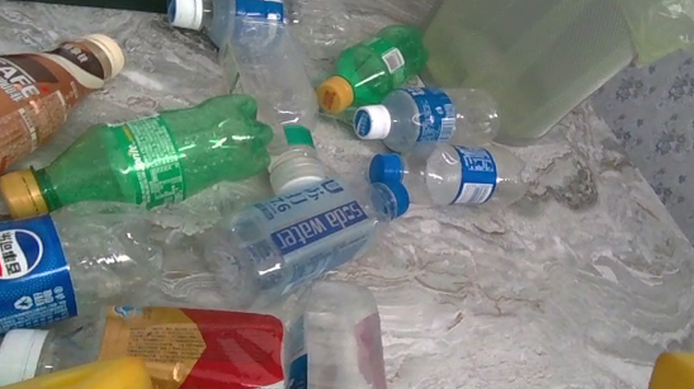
In a mirrored, selfie-style preview of this shot, which way from the brown bottle @ (29, 102) is the large green bottle @ (156, 152): left or right?

left

Would the red-labelled bottle @ (207, 349) have a bigger row number than the small green bottle @ (378, 63) in an image array where row 0 is the top?

yes

To bring the white-capped blue-labelled bottle @ (239, 13) into the middle of the view after focusing on the small green bottle @ (378, 63), should I tell the operator to pan right or left?

left

Would a robot that believes the Pepsi bottle @ (29, 266) is further left than the white-capped blue-labelled bottle @ (239, 13) in this view be mistaken?

no

Which image half, right or left, should the arm drop a lid in so it is on the other side from the large green bottle @ (156, 152)?

right

Suppose the white-capped blue-labelled bottle @ (239, 13) and the brown bottle @ (29, 102) traded spots. Would the white-capped blue-labelled bottle @ (239, 13) then be farther from the camera than the brown bottle @ (29, 102)?

no

